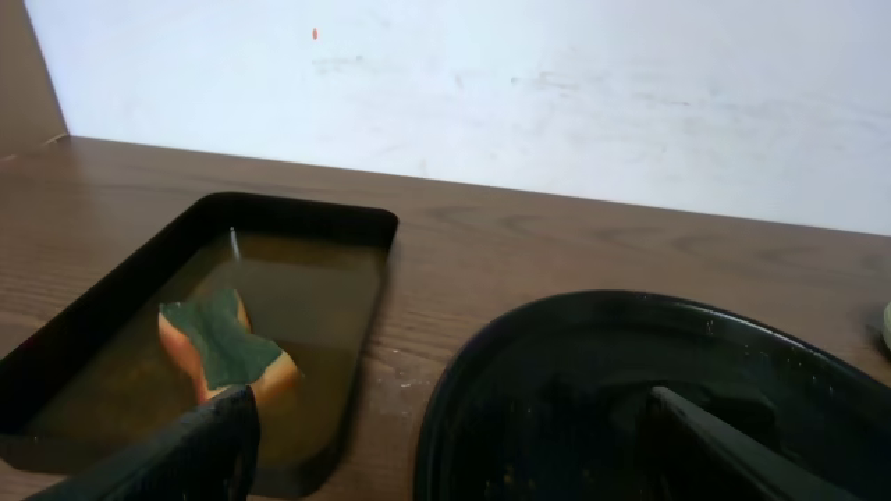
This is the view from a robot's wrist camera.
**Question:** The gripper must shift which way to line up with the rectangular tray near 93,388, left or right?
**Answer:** left

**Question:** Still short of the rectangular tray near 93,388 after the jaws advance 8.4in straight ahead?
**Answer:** no

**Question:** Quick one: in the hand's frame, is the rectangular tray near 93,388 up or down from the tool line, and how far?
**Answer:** down: 4.9in

